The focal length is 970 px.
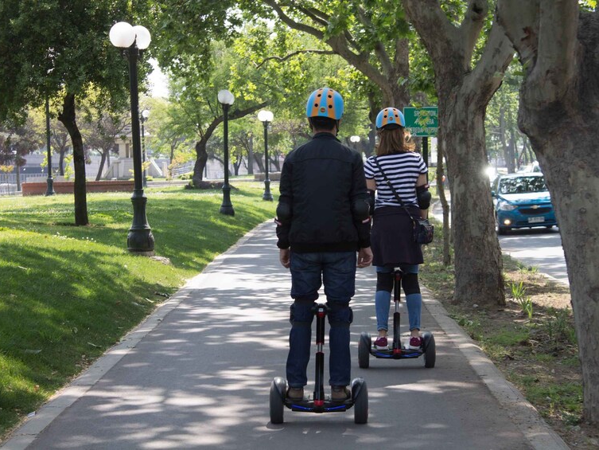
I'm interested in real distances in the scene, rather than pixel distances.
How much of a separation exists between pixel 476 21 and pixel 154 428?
7432mm

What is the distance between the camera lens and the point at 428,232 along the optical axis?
25.4 feet

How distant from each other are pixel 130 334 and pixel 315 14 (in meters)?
16.2

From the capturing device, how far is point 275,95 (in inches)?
1309

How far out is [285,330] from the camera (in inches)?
394

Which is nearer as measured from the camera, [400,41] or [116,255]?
[116,255]

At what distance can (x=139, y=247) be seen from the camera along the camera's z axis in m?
16.2

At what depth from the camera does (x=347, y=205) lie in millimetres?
5972

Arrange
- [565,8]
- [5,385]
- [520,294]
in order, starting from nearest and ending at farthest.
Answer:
[565,8] → [5,385] → [520,294]

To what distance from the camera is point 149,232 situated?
641 inches

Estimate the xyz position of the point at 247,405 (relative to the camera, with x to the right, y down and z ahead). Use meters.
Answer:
(-0.36, 1.26, 6.77)

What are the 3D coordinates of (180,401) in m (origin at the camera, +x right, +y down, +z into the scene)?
(-0.85, 1.26, 6.88)

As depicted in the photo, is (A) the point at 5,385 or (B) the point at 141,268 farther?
(B) the point at 141,268

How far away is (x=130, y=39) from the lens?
16.2 meters

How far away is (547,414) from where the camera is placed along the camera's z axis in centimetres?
635

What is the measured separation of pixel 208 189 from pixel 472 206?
126 feet

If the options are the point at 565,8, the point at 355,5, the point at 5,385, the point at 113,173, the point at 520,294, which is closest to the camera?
the point at 565,8

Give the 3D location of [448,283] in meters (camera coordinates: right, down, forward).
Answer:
(2.16, 0.86, 14.06)

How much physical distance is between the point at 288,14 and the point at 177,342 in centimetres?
1986

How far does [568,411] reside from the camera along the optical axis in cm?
643

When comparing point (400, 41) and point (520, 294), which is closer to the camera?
point (520, 294)

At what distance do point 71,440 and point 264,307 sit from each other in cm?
602

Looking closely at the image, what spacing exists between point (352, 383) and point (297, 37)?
95.3 ft
